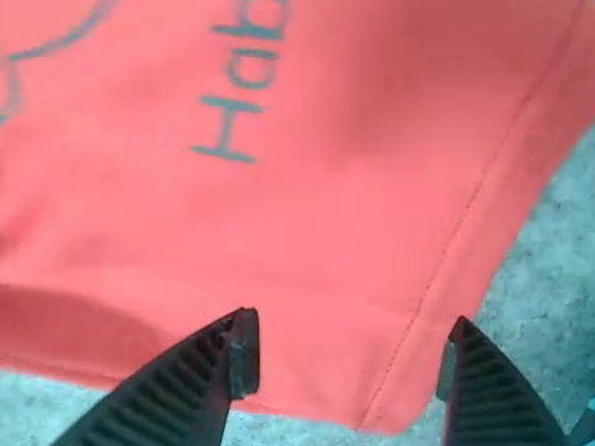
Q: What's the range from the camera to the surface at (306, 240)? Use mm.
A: The depth is 175 millimetres.
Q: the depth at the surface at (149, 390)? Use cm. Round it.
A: Roughly 10 centimetres.
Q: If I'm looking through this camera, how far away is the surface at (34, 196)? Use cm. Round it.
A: It's roughly 17 centimetres from the lens.
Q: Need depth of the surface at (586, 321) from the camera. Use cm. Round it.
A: The depth is 19 centimetres.
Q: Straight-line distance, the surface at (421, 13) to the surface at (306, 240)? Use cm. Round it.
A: I get 7 centimetres.
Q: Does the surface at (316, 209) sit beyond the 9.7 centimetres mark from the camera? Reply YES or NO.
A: YES
